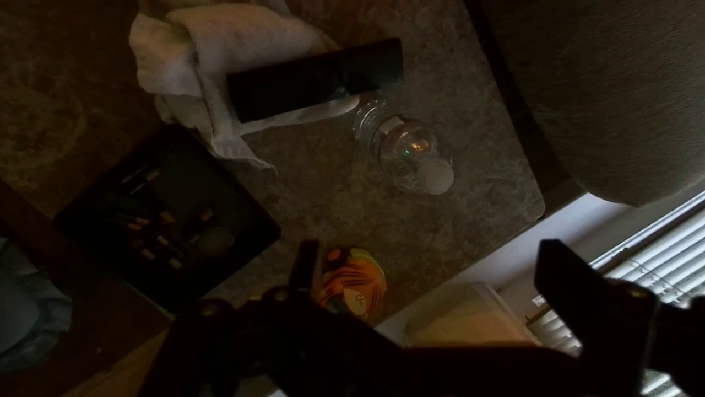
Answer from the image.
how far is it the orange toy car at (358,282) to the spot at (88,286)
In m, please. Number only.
0.932
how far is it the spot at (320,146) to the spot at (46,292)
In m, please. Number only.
0.488
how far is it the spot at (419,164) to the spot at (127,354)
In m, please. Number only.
1.253
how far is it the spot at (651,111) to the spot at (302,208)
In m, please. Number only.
0.399
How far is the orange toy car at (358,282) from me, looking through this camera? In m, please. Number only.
0.523
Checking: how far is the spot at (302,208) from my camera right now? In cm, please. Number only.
52.3
